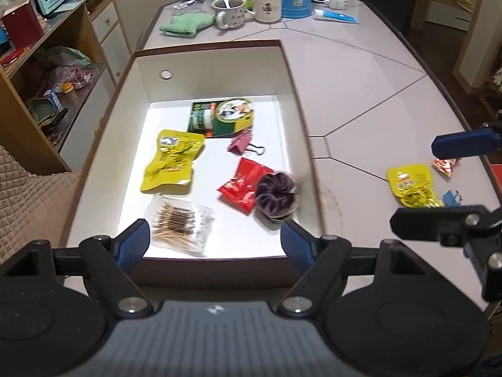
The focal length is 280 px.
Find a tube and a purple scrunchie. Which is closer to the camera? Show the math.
Tube: pixel (335, 17), depth ≈ 68.8 cm
Purple scrunchie: pixel (275, 194), depth ≈ 33.4 cm
Compare the depths: 33.4 < 68.8
Closer: purple scrunchie
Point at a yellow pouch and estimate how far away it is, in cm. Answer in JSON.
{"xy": [171, 161], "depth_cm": 40.7}
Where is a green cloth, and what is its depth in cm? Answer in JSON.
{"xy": [186, 23], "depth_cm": 69.7}
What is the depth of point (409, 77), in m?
0.523
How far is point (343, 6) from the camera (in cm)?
74.4
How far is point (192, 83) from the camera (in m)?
0.490
